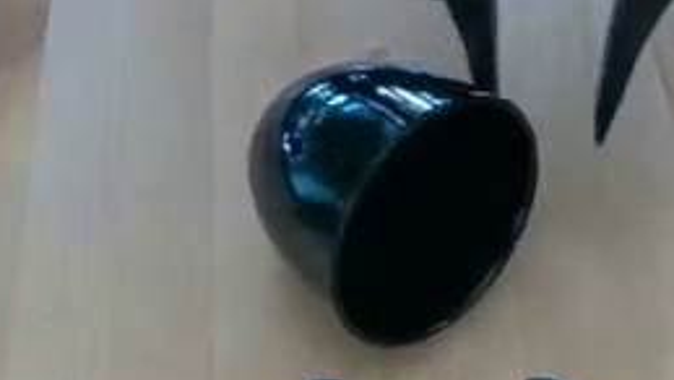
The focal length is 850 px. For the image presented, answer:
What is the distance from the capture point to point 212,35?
47.9 centimetres

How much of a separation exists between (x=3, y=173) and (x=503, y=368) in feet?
0.878

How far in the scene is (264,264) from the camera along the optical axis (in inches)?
15.65

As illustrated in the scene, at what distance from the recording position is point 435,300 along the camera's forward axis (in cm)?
36.5

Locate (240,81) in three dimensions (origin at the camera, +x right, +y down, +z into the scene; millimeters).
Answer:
(-51, -57, 460)

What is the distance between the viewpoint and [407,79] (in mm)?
332

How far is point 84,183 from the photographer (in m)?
0.428

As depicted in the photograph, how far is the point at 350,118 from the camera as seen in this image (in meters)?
0.315

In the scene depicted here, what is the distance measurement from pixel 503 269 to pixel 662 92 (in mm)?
138

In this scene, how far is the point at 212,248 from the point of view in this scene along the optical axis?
1.326 ft

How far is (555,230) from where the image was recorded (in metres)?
0.401

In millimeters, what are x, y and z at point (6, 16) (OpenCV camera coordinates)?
(-189, -98, 495)

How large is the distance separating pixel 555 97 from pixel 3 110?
29.2 centimetres

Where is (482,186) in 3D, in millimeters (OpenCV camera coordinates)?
(63, -1, 364)

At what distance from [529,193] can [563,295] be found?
56mm

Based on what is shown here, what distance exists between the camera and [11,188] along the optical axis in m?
0.428
